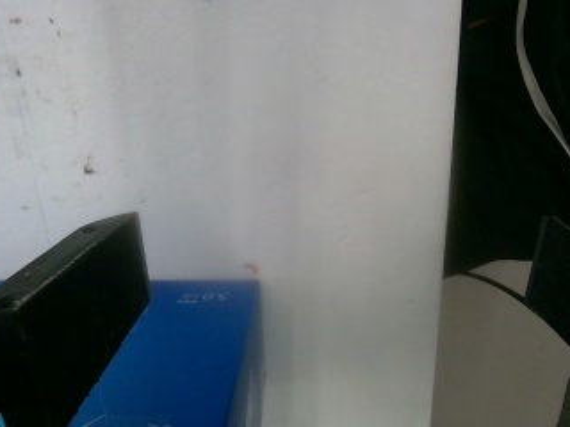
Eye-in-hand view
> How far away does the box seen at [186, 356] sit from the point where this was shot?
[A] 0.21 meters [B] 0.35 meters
[A] 0.21 meters
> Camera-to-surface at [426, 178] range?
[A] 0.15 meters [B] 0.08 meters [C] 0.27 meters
[C] 0.27 meters
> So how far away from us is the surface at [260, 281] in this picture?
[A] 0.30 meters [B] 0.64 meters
[A] 0.30 meters
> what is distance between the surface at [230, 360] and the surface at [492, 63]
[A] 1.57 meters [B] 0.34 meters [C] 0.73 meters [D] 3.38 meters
[B] 0.34 meters
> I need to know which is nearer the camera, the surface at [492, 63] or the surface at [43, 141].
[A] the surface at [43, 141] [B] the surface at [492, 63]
[A] the surface at [43, 141]
